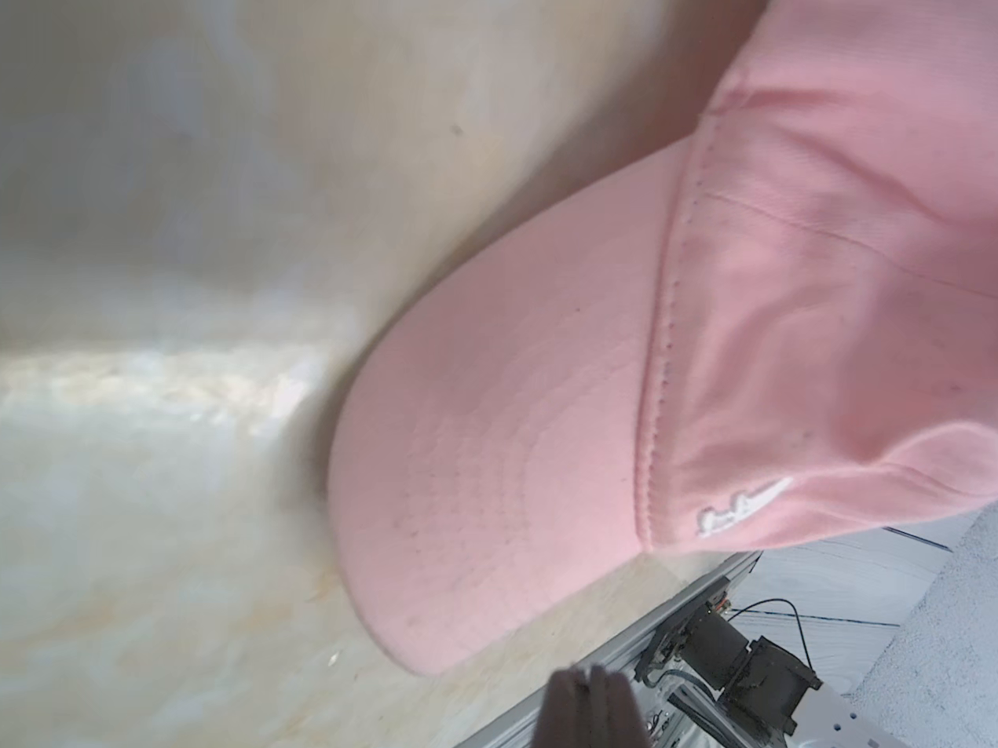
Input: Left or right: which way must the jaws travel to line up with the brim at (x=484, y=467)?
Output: left
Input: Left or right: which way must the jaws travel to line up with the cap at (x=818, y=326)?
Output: right
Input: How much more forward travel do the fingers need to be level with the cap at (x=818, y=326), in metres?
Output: 0.052 metres
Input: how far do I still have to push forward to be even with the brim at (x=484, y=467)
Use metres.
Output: 0.037 metres
